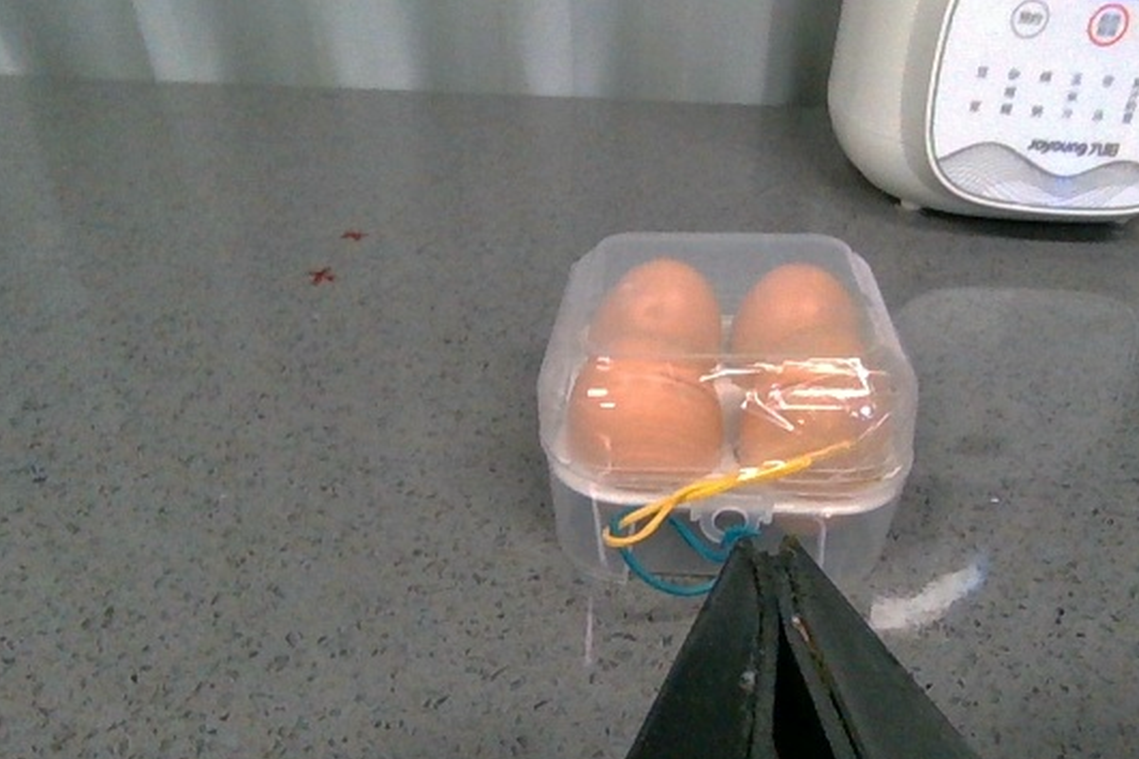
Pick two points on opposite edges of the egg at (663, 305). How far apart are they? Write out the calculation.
Actual span: about 3.7 cm
Edge pixels: (601, 302), (719, 309)
Span in pixels = sqrt((719 - 601)^2 + (309 - 302)^2) = 118 px
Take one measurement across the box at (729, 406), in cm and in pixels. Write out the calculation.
Actual span: about 9.9 cm
Edge pixels: (539, 404), (914, 408)
Span in pixels = sqrt((914 - 539)^2 + (408 - 404)^2) = 375 px
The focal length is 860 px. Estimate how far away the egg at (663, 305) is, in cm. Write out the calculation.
Distance = focal length * actual span / span in pixels = 860 * 3.7 / 118 = 27.0 cm
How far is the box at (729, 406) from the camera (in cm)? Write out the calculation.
Distance = focal length * actual span / span in pixels = 860 * 9.9 / 375 = 22.7 cm
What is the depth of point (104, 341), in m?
0.334
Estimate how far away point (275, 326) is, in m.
0.349
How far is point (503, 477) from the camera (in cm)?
27.5
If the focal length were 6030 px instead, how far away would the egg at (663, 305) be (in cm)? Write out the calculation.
Distance = focal length * actual span / span in pixels = 6030 * 3.7 / 118 = 189.1 cm
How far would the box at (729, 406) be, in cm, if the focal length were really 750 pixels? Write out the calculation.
Distance = focal length * actual span / span in pixels = 750 * 9.9 / 375 = 19.8 cm
